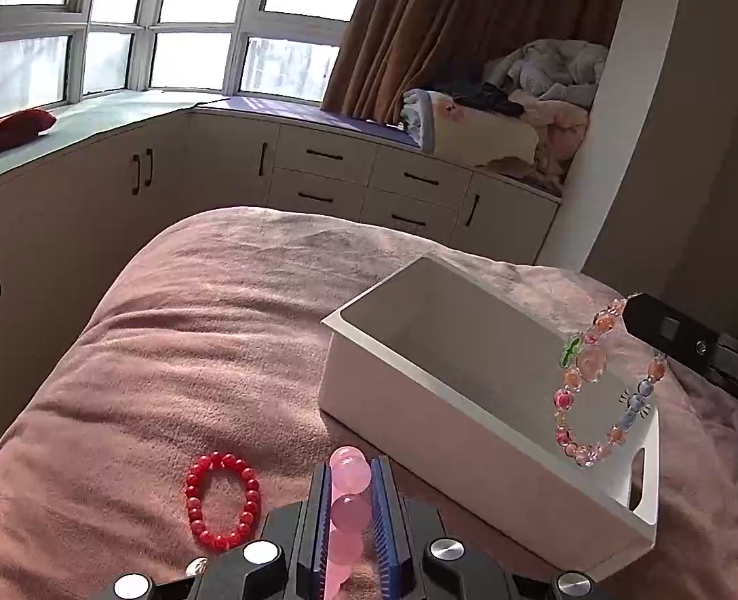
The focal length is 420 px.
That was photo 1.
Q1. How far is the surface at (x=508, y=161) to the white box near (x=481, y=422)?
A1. They're about 140.8 cm apart.

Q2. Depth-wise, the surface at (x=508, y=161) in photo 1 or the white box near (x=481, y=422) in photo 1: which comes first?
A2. The white box near (x=481, y=422) in photo 1.

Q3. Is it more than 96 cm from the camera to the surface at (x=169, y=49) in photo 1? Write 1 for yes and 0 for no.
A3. 1

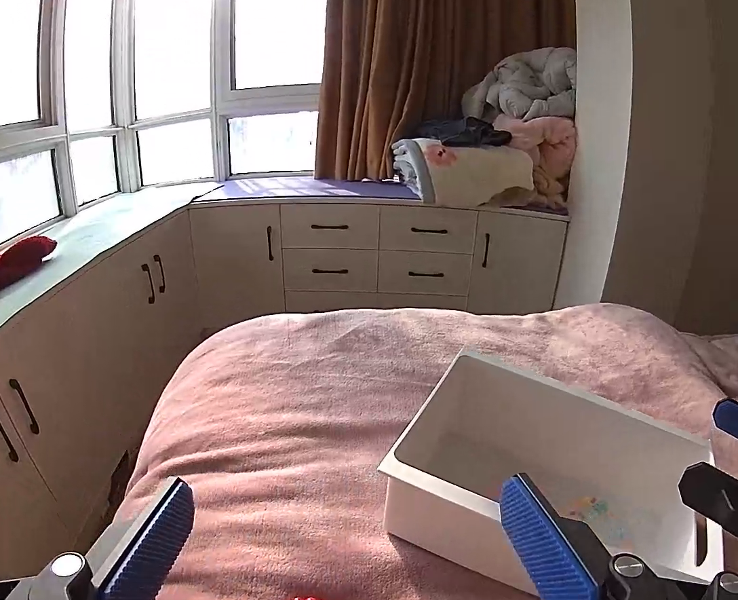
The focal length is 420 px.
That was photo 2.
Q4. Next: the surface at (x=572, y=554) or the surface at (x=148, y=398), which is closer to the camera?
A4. The surface at (x=572, y=554) sits closer.

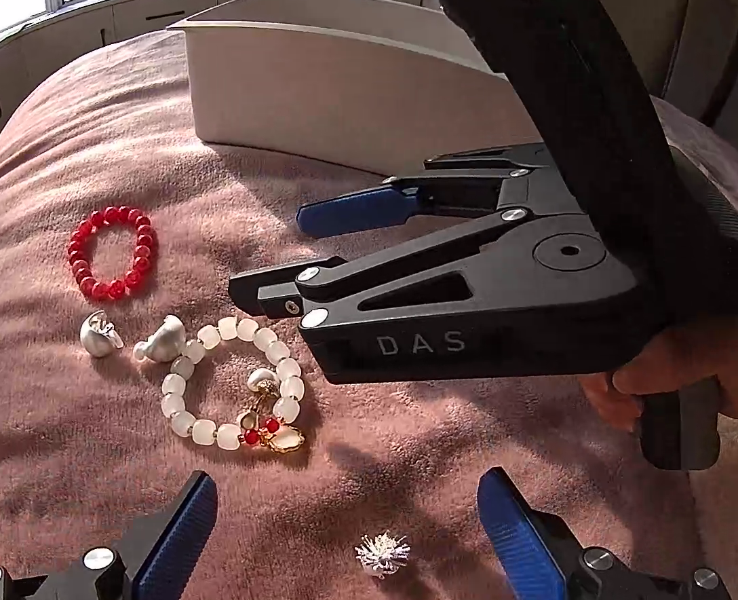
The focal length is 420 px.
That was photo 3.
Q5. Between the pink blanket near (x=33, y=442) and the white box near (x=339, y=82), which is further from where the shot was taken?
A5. It's the white box.

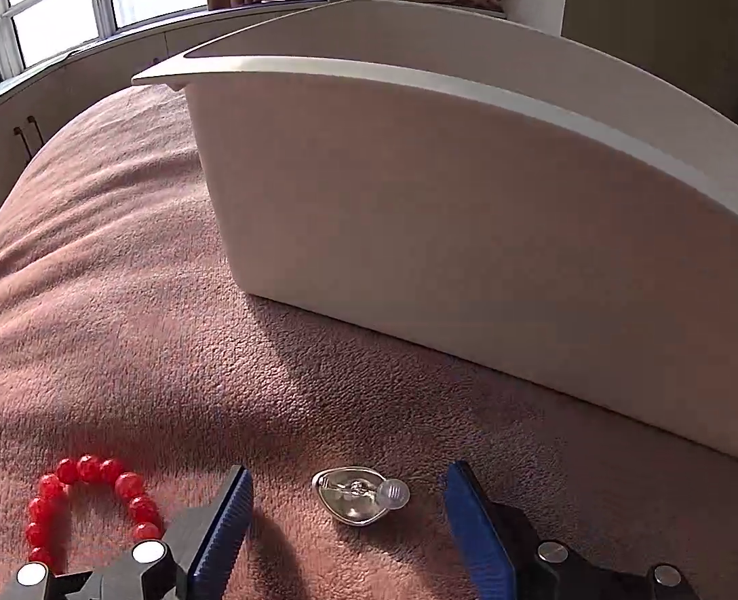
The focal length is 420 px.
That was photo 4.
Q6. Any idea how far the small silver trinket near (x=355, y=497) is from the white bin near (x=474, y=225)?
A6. 8.5 cm

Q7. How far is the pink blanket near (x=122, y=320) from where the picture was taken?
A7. Looks like 15.5 cm.

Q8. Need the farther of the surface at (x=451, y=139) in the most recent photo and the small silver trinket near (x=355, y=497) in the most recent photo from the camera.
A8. The small silver trinket near (x=355, y=497) in the most recent photo is deeper.

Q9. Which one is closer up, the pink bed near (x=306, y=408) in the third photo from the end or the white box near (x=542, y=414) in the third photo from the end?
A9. the white box

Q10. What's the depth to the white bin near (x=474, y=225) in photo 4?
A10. It's about 10.5 cm away.

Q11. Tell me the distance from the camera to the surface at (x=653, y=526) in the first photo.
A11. 21.2 cm from the camera.

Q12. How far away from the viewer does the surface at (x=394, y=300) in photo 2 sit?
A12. I'd estimate 161.8 cm.

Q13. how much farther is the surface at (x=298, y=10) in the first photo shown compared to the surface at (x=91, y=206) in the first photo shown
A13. I'd say 79.0 cm.

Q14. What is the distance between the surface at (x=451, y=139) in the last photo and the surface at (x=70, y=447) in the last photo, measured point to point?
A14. Roughly 16.0 cm in a straight line.

